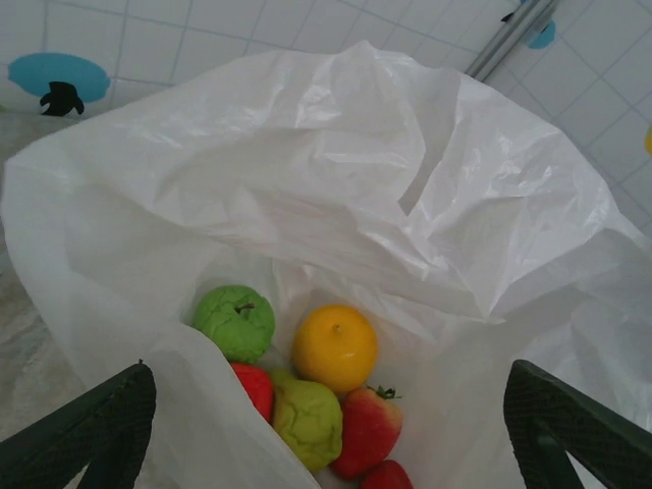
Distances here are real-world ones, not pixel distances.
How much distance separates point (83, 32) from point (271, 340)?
1.155ft

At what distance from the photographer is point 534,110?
67.1 cm

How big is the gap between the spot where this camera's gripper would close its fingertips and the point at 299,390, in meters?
0.23

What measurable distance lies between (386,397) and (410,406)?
0.02 meters

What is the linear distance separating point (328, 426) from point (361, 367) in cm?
5.7

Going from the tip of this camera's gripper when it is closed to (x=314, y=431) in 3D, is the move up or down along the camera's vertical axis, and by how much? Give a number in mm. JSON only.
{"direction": "down", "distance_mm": 105}

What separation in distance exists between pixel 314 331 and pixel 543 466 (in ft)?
0.88

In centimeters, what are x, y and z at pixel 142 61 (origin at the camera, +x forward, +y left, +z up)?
(44.0, 20.3, 20.5)

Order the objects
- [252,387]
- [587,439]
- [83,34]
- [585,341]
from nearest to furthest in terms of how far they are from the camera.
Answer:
[587,439] → [585,341] → [252,387] → [83,34]

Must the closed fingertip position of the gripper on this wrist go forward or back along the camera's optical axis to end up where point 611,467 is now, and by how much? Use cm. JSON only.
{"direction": "back", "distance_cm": 3.5}

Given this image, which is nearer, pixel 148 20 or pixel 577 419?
pixel 577 419

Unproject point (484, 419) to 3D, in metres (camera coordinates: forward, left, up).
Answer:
(0.286, -0.115, -0.125)

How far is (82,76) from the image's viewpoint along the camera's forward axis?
1.389 feet

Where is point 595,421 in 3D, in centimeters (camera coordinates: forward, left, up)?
(6.5, -4.4, -2.9)

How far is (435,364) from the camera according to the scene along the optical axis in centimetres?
33.0

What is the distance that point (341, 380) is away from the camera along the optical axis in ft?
1.11

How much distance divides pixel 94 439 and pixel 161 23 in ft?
1.49

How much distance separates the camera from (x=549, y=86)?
64.9 cm

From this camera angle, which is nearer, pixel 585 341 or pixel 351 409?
pixel 585 341

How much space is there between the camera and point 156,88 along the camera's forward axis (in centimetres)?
47.5

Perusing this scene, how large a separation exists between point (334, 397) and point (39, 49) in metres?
0.43

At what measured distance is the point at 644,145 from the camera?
22.30 inches

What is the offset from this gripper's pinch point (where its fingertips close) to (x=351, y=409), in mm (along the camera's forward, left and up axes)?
(248, -22, -107)

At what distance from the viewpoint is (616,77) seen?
581mm

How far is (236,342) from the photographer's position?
30.9cm

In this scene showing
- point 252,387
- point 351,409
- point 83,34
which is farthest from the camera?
point 83,34

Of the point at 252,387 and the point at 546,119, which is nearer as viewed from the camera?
the point at 252,387
